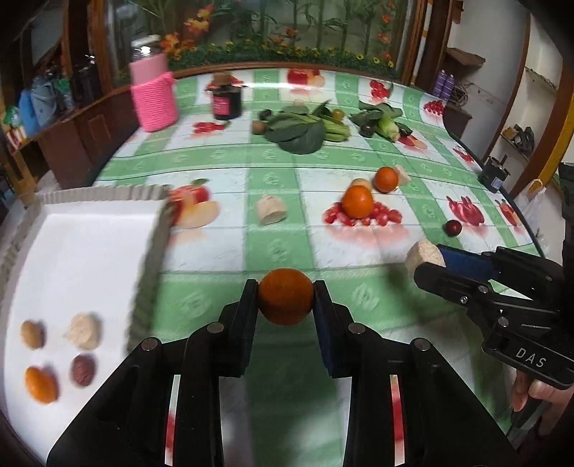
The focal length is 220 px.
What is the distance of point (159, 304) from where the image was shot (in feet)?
0.490

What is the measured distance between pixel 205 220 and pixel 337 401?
0.627 ft

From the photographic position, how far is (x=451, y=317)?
0.503 ft

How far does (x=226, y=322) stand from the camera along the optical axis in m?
0.084

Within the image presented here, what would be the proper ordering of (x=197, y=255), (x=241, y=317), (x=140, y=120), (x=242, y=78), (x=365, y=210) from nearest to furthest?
(x=241, y=317) < (x=197, y=255) < (x=365, y=210) < (x=140, y=120) < (x=242, y=78)

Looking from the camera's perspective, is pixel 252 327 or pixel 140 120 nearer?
pixel 252 327

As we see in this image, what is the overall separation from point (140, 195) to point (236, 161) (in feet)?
0.424

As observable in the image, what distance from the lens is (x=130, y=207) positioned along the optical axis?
7.41 inches

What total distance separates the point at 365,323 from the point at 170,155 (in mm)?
317

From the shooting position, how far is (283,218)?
21.3 cm

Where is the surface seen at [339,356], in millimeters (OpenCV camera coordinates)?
(19, 43, 69)

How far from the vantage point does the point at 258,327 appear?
5.81 inches

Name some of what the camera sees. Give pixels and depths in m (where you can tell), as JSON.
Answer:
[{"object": "small tan fruit", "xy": [361, 183], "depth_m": 0.220}, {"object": "white tray", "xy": [90, 259]}, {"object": "dark red fruit", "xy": [83, 370]}, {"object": "dark jar", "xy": [227, 102], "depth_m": 0.326}, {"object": "small red fruit", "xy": [453, 227], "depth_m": 0.207}, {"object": "beige chunk", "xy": [84, 331]}]

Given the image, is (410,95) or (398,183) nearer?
(398,183)

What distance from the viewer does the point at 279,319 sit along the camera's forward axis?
10.5 cm

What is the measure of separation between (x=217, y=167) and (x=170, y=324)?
0.622 ft

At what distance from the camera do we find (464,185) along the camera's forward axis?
29.9cm

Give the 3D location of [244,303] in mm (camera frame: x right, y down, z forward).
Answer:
(-18, 31, 94)
